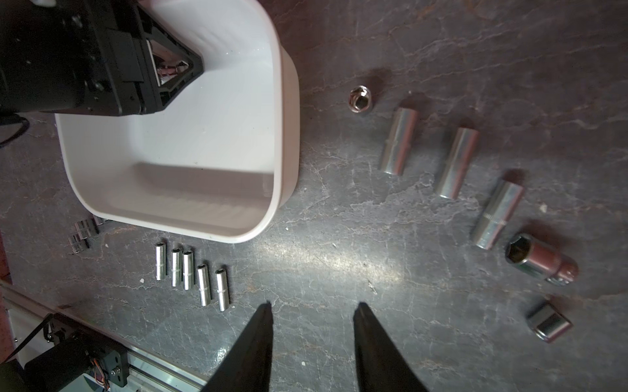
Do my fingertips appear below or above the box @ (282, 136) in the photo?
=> below
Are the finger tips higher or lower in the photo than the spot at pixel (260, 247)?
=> lower
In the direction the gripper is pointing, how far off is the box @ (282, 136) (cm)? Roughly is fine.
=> 8 centimeters
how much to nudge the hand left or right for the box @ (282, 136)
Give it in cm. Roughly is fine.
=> 2 centimeters to the left
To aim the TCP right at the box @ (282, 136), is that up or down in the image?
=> up
